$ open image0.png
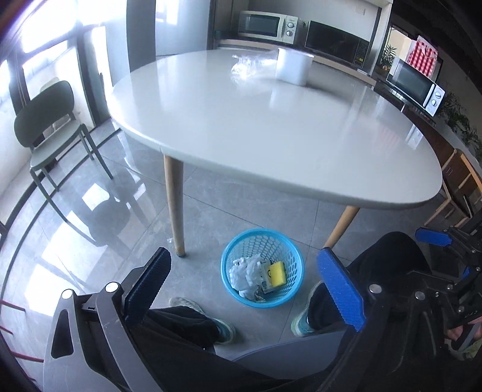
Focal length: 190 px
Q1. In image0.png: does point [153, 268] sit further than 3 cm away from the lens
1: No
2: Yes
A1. 2

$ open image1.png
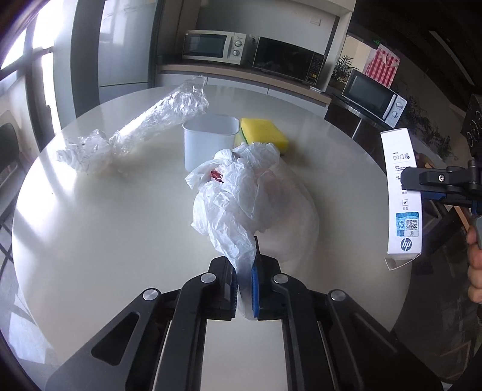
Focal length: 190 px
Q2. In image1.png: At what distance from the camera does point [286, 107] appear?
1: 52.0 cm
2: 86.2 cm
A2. 1

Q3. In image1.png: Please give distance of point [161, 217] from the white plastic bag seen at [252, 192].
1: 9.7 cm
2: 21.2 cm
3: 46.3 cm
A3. 1

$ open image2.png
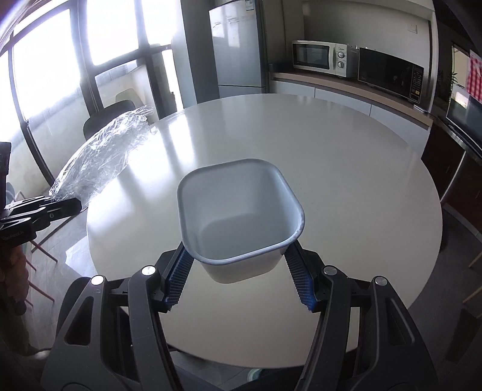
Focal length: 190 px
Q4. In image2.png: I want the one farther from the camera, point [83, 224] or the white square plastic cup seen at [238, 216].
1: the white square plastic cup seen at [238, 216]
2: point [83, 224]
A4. 2

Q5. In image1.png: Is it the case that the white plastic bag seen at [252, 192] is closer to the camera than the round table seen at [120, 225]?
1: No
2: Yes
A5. 2

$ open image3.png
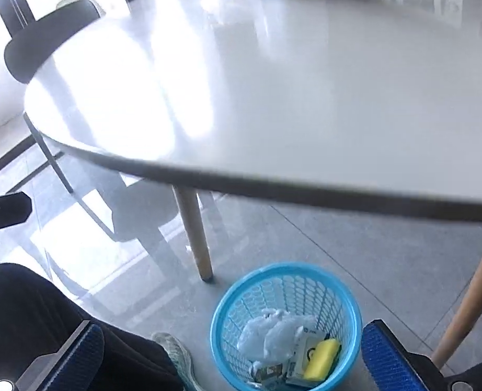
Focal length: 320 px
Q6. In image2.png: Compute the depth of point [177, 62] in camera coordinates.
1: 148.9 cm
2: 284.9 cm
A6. 1

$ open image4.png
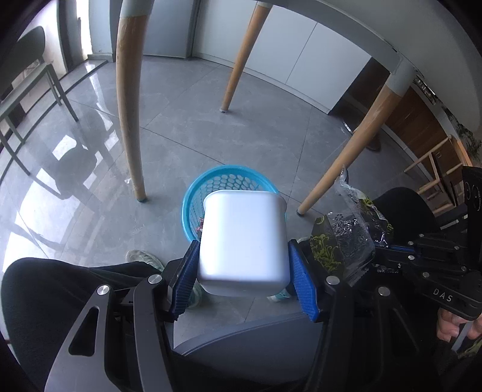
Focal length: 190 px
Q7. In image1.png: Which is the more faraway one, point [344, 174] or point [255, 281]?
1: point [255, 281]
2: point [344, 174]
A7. 2

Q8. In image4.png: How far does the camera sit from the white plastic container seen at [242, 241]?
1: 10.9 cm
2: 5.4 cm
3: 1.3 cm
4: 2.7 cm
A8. 1

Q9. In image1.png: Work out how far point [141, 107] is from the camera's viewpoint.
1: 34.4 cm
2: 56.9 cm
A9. 1

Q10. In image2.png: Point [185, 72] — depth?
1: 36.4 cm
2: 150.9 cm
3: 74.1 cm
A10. 2

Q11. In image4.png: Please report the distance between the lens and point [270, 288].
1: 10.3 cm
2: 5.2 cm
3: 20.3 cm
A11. 1

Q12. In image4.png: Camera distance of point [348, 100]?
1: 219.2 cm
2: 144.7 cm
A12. 2

